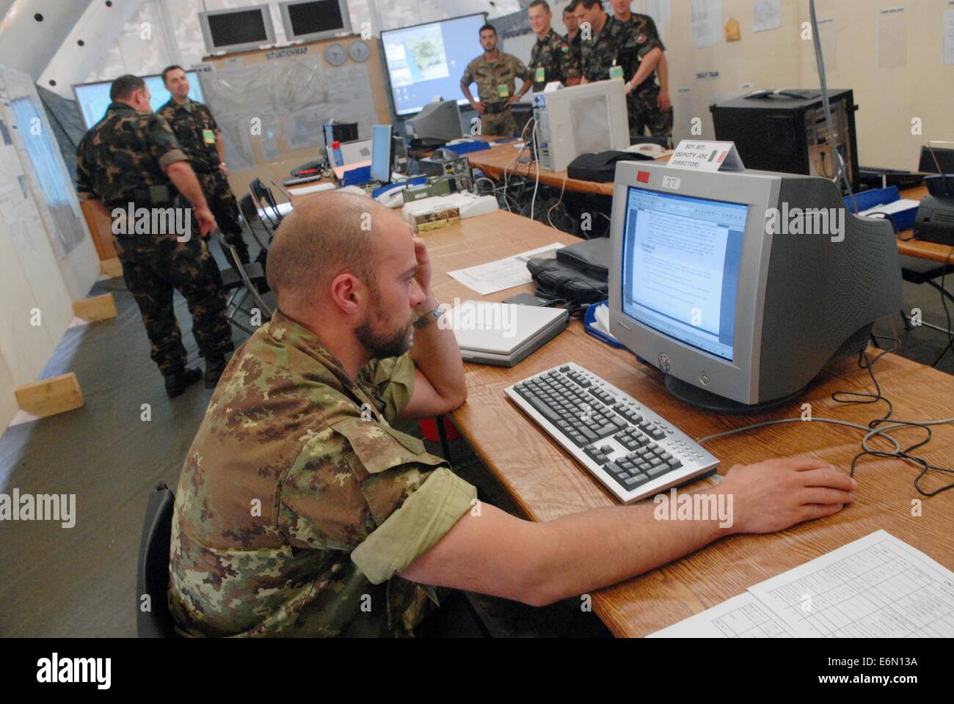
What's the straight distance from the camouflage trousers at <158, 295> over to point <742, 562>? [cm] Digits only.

316.9

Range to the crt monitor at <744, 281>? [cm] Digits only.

133.0

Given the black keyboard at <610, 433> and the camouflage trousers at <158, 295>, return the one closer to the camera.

black keyboard

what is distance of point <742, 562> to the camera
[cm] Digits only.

118.5

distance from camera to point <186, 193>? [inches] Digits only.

140.9

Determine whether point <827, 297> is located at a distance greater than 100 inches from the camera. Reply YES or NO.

NO.

